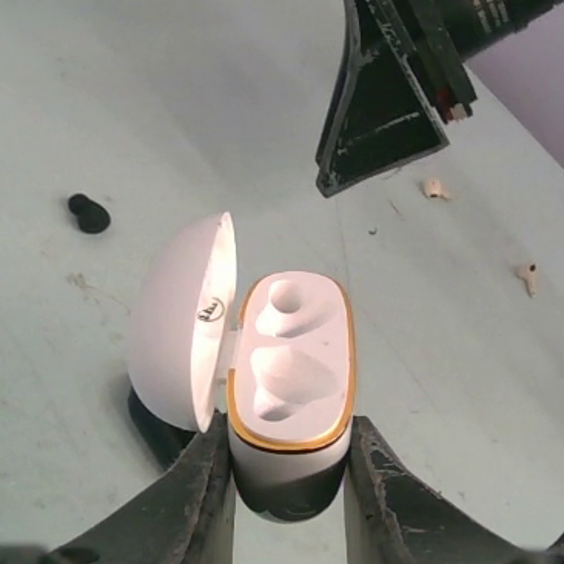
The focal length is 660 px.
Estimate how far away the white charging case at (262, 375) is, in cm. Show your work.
Real span ≈ 4.4 cm
Endpoints: (139, 298), (349, 430)
Apparent span = √((349 - 139)² + (430 - 298)²) = 248 px
Depth = focal length · real span / apparent span = 660 · 4.4 / 248 = 11.7 cm
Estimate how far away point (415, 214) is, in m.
0.556
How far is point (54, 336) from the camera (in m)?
0.335
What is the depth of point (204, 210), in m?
0.439
